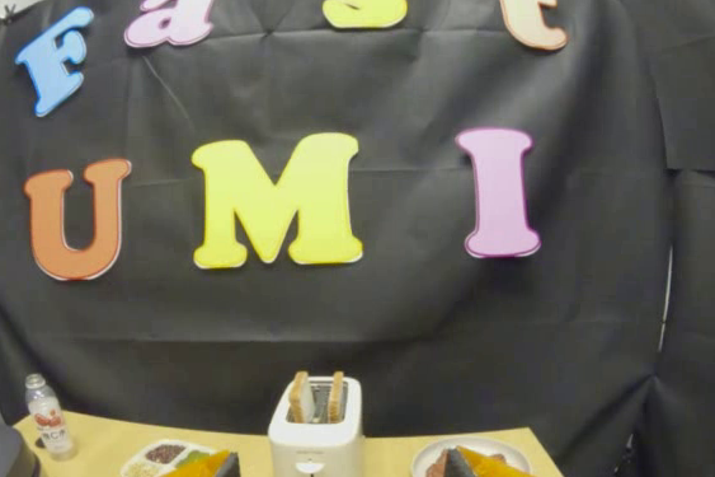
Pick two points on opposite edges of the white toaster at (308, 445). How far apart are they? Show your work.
Actual span ≈ 12.0 cm
Endpoints: (272, 448), (363, 443)
Apparent span = √((363 − 272)² + (448 − 443)²) = 91 px
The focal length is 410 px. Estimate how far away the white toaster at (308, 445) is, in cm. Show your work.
Distance = focal length × actual span ÷ apparent span = 410 × 12.0 ÷ 91 = 54.1 cm
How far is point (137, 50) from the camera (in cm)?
74.4
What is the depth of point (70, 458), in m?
0.623
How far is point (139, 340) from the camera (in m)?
0.848
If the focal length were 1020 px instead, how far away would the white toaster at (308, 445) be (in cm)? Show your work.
Distance = focal length × actual span ÷ apparent span = 1020 × 12.0 ÷ 91 = 134.5 cm
